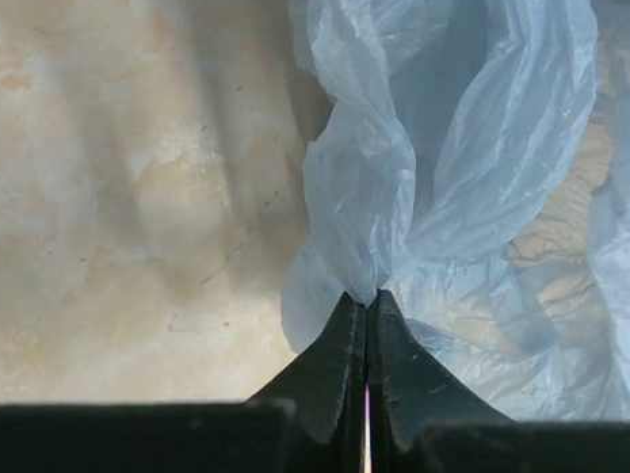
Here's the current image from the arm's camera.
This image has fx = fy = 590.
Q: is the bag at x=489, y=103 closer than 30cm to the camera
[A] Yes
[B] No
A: A
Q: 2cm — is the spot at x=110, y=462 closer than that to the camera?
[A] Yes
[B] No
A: B
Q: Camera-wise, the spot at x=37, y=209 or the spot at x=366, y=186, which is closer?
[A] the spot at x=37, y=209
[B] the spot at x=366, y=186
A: B
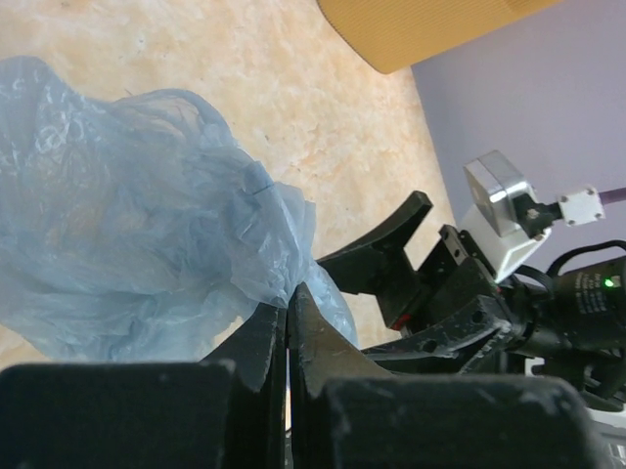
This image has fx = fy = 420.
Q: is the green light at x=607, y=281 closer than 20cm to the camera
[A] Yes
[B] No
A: B
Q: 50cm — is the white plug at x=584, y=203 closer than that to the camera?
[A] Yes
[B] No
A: A
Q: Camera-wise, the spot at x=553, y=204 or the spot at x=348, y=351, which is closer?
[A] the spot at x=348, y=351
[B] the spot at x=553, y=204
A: A
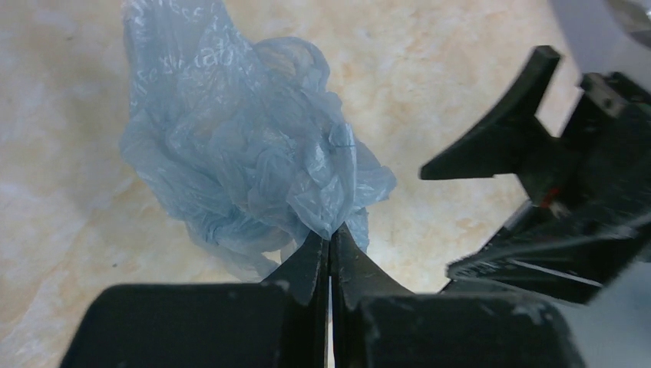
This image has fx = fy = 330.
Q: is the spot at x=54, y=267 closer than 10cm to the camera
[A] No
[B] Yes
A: A
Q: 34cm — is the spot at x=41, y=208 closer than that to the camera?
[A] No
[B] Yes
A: B
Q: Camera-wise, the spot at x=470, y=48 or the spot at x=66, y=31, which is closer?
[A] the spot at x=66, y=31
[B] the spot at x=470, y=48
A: A
